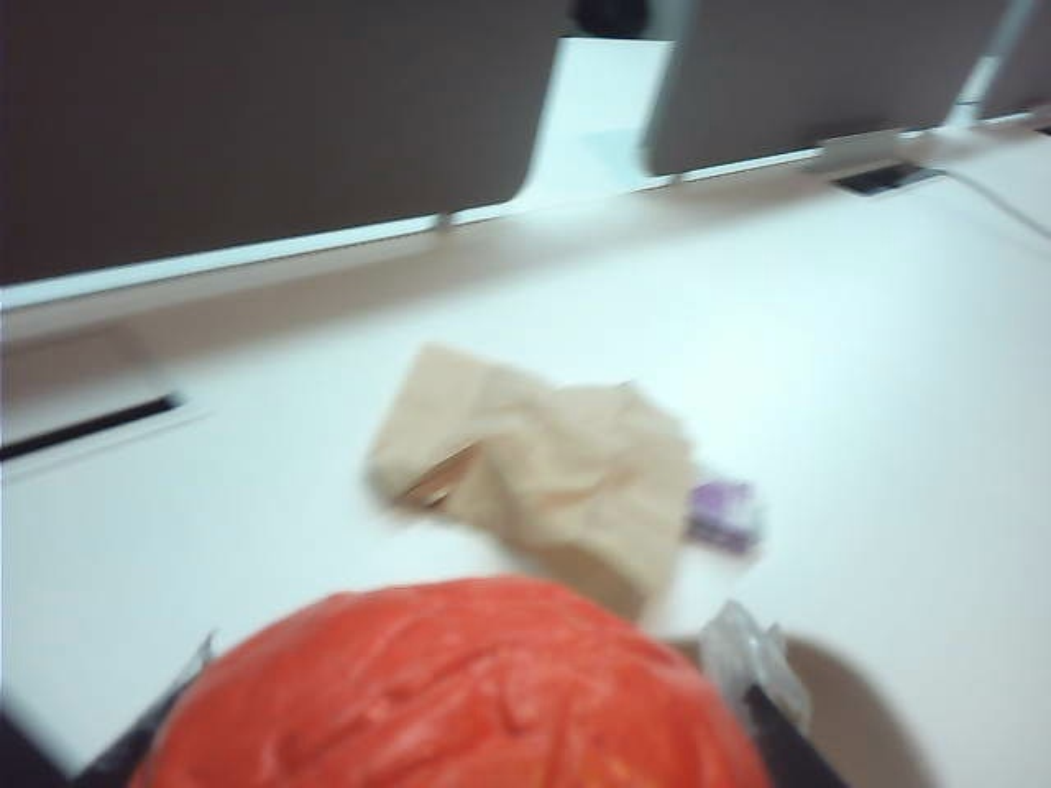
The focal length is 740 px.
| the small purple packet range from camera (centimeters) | 45 |
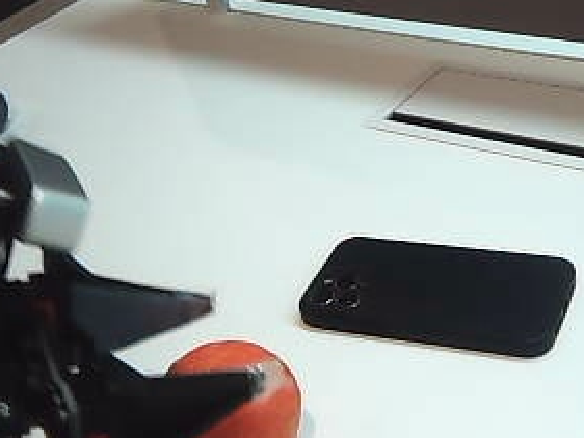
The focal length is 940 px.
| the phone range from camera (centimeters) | 59 |
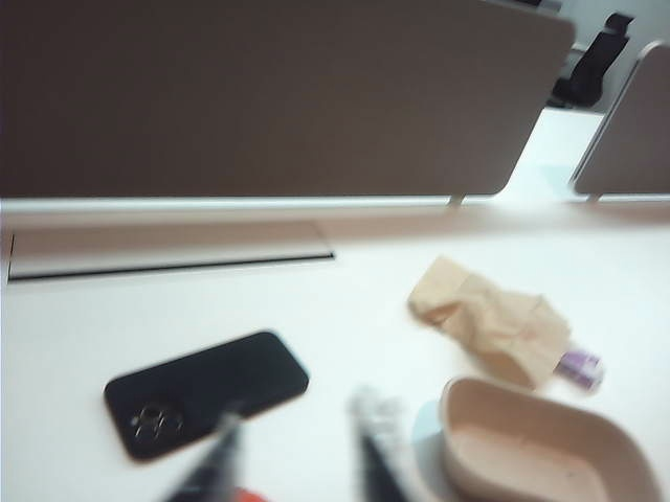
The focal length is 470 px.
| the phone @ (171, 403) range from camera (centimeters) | 39 |
